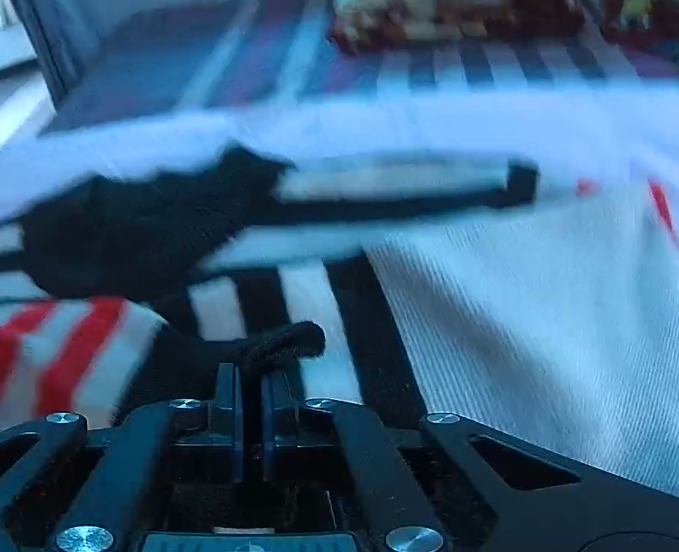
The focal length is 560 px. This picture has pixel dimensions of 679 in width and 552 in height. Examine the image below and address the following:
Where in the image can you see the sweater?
(276, 343)

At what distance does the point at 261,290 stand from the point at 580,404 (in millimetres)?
127

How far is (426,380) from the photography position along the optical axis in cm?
18.1

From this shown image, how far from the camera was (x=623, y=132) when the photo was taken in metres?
0.27

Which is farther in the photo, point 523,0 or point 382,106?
point 523,0

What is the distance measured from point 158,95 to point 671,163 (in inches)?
42.32

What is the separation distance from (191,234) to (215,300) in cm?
5.5

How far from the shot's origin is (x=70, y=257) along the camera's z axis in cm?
26.4

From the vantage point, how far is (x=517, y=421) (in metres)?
0.16

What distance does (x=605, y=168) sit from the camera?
0.24 meters

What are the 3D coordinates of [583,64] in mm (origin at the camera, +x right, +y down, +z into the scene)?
(455, -367, 890)

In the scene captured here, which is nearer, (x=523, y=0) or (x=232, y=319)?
(x=232, y=319)

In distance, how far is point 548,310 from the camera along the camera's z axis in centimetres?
18.5

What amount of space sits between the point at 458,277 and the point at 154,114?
3.220 ft

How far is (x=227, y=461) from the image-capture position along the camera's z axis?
91mm

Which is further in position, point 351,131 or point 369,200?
point 351,131

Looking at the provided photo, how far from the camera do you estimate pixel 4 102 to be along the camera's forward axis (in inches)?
106.68

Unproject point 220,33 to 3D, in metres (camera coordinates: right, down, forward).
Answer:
(-0.293, -0.623, 1.316)
